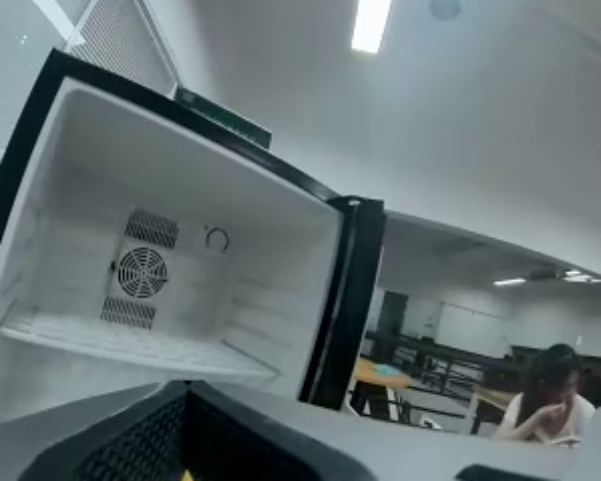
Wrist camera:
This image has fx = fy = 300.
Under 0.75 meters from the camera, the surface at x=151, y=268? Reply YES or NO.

YES.

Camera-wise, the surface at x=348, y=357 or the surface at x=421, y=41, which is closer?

The surface at x=348, y=357.

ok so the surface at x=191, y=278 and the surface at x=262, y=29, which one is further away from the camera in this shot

The surface at x=262, y=29.

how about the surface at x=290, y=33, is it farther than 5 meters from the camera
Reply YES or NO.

NO.

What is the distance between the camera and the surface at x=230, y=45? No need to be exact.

About 2.5 meters.

